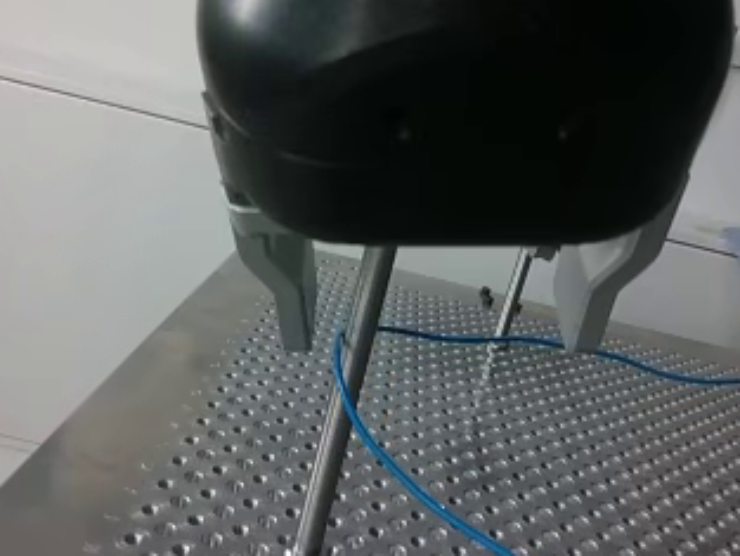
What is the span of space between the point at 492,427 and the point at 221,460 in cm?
18.6

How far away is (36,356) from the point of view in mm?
1330

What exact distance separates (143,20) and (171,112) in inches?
10.48

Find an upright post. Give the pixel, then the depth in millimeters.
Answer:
[336,438], 281 millimeters

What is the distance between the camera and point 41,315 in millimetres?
1305

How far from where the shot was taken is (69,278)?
1279mm

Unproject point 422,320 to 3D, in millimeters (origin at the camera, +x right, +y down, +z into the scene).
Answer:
(45, 37, 623)

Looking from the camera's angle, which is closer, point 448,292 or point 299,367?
point 299,367

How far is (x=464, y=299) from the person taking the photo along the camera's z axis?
71.2 cm

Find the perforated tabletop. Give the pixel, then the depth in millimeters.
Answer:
(656,464), 464 millimeters

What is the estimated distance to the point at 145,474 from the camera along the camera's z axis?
1.101ft

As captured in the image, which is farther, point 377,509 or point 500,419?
point 500,419

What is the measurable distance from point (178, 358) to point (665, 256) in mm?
957

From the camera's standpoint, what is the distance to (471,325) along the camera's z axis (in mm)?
641

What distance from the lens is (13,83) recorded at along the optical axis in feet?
3.869

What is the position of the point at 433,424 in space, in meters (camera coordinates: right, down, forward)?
(0.040, 0.092, 0.446)

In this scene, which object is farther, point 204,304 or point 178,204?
point 178,204

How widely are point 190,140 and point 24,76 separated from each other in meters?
0.279

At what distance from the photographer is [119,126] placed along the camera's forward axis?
118.7 centimetres

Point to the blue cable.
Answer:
[443,337]
